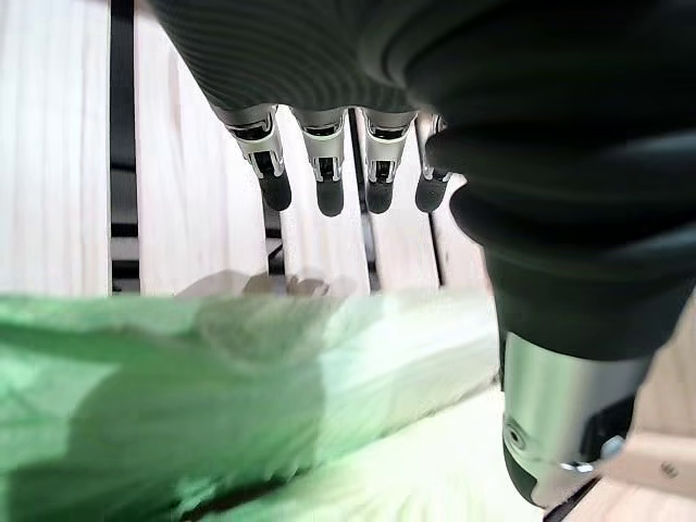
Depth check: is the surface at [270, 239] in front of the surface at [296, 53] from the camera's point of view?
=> No
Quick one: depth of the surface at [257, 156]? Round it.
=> Estimated at 0.14m.
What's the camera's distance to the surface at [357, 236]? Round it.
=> The camera is 0.27m from the surface at [357, 236].
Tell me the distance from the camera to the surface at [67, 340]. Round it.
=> The depth is 0.16m.
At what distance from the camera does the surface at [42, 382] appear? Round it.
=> Estimated at 0.15m.
